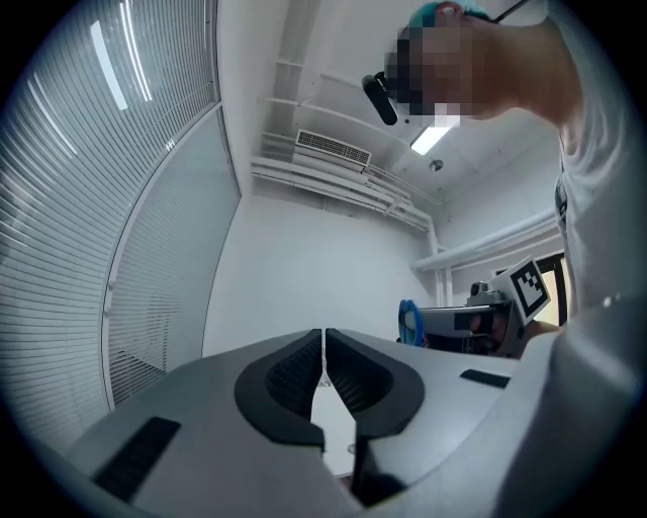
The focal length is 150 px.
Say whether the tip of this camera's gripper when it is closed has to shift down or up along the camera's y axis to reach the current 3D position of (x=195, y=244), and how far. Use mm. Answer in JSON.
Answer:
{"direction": "up", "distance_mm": 147}

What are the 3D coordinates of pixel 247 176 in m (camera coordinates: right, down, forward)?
(-0.922, -0.973, 1.606)

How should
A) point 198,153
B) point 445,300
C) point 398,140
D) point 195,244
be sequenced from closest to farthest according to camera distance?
1. point 198,153
2. point 195,244
3. point 398,140
4. point 445,300

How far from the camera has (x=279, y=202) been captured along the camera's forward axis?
2.07m

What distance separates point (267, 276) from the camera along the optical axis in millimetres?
1707

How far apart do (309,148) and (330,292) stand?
1733 mm

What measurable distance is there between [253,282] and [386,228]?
2.24 meters

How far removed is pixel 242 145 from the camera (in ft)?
3.91

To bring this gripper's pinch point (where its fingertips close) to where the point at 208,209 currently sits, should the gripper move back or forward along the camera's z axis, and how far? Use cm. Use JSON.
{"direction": "forward", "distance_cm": 91.1}

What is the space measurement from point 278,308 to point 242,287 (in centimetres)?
46.9

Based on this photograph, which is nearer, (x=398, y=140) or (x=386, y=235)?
(x=398, y=140)

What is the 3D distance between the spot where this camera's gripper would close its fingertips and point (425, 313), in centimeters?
11.9

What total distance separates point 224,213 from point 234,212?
24.8 centimetres

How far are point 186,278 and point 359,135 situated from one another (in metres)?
2.58

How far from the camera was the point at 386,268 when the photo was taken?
88.30 inches

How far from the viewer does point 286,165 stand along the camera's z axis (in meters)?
1.63

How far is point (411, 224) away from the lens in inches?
92.90

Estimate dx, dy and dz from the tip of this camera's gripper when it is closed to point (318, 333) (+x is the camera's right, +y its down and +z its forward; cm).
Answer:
(-1.1, 0.2, -0.6)

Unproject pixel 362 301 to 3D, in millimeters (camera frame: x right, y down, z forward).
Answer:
(519, 603, 1955)

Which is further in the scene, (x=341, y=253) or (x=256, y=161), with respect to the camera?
(x=341, y=253)

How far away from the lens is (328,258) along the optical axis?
2013mm

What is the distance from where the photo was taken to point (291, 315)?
1655 mm

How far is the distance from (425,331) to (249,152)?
2.03 metres

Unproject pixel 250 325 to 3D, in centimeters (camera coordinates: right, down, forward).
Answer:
(-79.3, 74.1, 147.8)

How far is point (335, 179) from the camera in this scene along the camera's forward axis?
1.78m

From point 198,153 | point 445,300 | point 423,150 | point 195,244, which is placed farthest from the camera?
point 445,300
